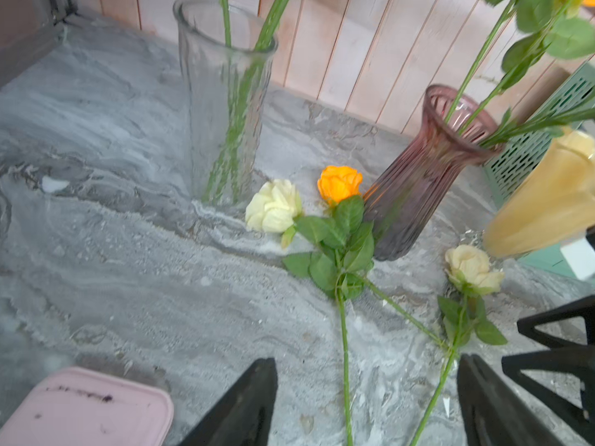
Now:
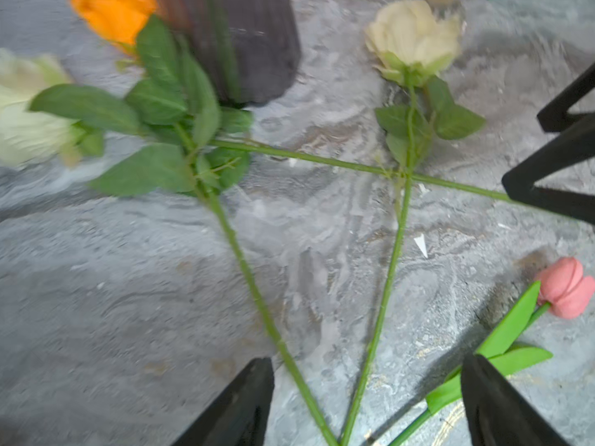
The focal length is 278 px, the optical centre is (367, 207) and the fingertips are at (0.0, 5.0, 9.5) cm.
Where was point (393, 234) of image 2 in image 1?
[432, 387]
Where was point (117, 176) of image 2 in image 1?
[293, 261]
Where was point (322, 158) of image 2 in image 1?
[401, 310]
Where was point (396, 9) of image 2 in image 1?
[471, 250]
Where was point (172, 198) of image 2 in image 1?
[315, 289]
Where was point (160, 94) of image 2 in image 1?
[336, 230]
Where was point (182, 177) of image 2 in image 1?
[326, 280]
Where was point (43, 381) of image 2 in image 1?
[208, 365]
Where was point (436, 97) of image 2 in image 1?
[479, 310]
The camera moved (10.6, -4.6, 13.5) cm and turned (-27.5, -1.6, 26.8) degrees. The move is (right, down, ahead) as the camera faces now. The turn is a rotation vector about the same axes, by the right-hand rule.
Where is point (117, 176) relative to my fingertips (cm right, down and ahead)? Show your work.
In image 1: (293, 261)
Lens distortion: small
Without the rotation = (293, 261) rotated by (27.5, 1.6, -26.8) degrees = (302, 156)
Shift in x = 302 - 117 = 185 px
Pixels from centre = 302 - 367 = -65 px
Depth = (focal length * move right - pixels from centre * move ahead) / shift = (278 * 10.6 - (-65) * 13.5) / 185 = (2946.8 - (-877.5)) / 185 = 3824.3 / 185 = 20.7 cm
Right of the camera = (x - centre x) * depth / focal length = (117 - 367) * 20.7 / 278 = -18.6 cm
Down from the camera = (y - centre y) * depth / focal length = (176 - 207) * 20.7 / 278 = -2.3 cm
From the fingertips = (right, down, depth) - fingertips = (-18.6, -2.3, 20.7) - (0.0, 5.0, 9.5) = (-18.6, -7.3, 11.2) cm
Would closing now pinch that exact spot? no
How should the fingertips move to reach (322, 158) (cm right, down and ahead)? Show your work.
In image 1: (401, 310)
Lens distortion: small
Without the rotation = (401, 310) rotated by (27.5, 1.6, -26.8) degrees = (418, 150)
Shift in x = 418 - 322 = 96 px
Pixels from centre = 418 - 367 = 51 px
Depth = (focal length * move right - pixels from centre * move ahead) / shift = (278 * 10.6 - 51 * 13.5) / 96 = (2946.8 - 688.5) / 96 = 2258.3 / 96 = 23.5 cm
Right of the camera ≈ -3.8 cm
Down from the camera ≈ -3.9 cm
From the fingertips = (right, down, depth) - fingertips = (-3.8, -3.9, 23.5) - (0.0, 5.0, 9.5) = (-3.8, -8.9, 14.0) cm
Would closing now pinch that exact spot? no
